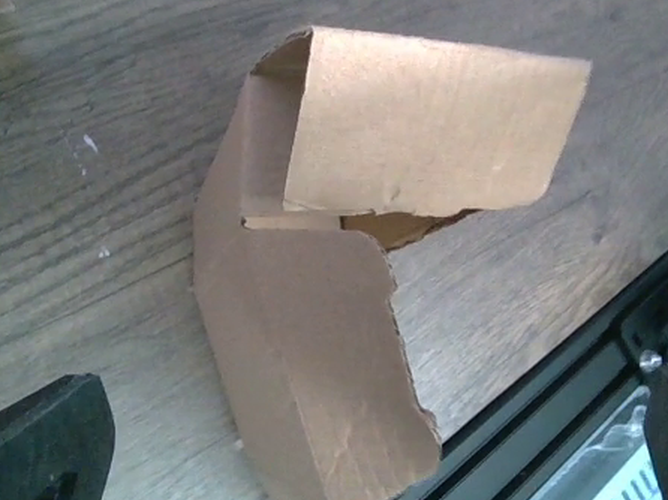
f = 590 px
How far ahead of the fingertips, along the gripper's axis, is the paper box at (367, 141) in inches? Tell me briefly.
2.9 inches ahead.
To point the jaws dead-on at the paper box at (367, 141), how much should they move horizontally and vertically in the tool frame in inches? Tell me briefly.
Move the gripper 0.1 inches left and 0.7 inches up.
